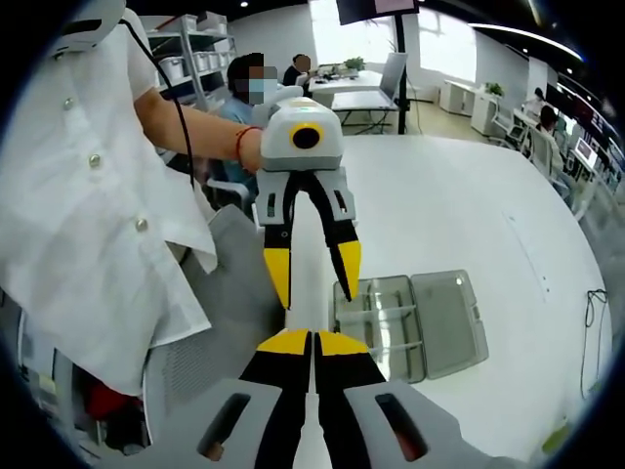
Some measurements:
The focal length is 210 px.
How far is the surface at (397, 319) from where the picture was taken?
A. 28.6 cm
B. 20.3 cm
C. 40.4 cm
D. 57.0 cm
A. 28.6 cm
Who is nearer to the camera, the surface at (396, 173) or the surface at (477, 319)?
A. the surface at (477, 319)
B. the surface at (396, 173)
A. the surface at (477, 319)
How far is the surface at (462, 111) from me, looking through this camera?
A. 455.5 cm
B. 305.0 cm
B. 305.0 cm
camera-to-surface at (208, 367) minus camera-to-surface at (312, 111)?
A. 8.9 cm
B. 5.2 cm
B. 5.2 cm
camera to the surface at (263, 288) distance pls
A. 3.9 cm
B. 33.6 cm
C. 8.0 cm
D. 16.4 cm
B. 33.6 cm
